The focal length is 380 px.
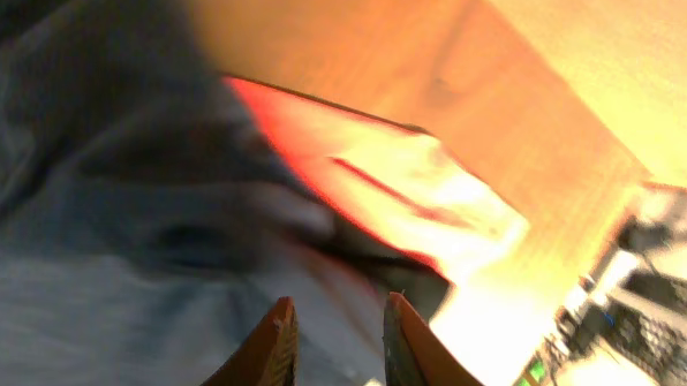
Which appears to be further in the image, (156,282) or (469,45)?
(469,45)

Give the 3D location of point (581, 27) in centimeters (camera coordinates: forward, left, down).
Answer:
(27.0, -17.3, -12.1)

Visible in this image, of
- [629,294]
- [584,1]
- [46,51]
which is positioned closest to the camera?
[46,51]

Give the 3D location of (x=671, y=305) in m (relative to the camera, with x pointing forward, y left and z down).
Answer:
(1.347, -1.172, 0.404)

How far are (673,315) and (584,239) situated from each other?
4.443 feet

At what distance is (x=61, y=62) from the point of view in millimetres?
230

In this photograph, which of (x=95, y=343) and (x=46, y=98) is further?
(x=95, y=343)

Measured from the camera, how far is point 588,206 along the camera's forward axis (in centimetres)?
36.4

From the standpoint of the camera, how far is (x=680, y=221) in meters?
1.460

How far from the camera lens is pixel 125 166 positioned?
249 millimetres

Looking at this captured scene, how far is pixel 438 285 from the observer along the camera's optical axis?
329 millimetres

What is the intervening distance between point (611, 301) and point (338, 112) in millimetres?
1648

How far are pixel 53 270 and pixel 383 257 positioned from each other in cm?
23.8

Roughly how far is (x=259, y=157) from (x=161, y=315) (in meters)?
0.135

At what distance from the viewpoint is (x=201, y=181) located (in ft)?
0.860

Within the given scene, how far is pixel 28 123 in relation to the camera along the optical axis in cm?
23.0

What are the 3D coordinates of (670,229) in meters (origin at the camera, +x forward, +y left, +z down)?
(1.462, -1.273, 0.143)

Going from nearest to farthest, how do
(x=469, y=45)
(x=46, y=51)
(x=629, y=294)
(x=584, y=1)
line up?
(x=46, y=51) < (x=584, y=1) < (x=469, y=45) < (x=629, y=294)

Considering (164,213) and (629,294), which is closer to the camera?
(164,213)

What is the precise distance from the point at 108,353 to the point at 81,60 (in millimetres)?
202

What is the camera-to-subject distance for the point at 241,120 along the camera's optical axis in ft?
0.865

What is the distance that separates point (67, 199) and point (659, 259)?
1.847m

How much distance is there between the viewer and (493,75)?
0.312m
